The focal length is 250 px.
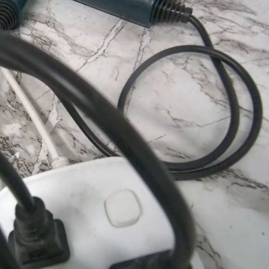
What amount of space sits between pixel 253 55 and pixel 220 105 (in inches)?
2.28

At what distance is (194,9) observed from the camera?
257 mm

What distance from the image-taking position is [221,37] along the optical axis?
9.48 inches

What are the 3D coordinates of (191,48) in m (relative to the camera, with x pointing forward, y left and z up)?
(0.220, -0.038, 0.061)

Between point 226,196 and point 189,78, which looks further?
point 189,78

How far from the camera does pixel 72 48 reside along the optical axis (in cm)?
21.2

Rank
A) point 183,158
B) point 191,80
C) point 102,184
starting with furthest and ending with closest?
1. point 191,80
2. point 183,158
3. point 102,184

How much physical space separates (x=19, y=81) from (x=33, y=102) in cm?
2.5

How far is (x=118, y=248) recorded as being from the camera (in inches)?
3.97

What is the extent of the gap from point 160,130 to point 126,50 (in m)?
0.076

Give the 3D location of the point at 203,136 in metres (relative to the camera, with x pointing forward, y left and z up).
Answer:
(0.187, -0.041, -0.002)

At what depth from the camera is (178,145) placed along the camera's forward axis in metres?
0.180

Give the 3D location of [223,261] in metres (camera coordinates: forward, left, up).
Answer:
(0.147, -0.042, -0.061)

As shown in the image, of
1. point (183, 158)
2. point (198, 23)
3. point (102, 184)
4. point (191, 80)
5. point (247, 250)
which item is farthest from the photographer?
point (198, 23)

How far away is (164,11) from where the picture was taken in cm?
22.8

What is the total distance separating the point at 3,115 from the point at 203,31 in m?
0.168

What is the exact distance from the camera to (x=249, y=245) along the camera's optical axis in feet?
0.508

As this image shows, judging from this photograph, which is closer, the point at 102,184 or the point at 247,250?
the point at 102,184

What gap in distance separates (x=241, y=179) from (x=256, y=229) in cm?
2.7

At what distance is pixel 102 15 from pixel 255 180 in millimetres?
172

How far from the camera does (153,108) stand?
19.0 cm

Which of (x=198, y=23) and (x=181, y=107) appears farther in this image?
(x=198, y=23)

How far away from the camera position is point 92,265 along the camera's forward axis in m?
0.095
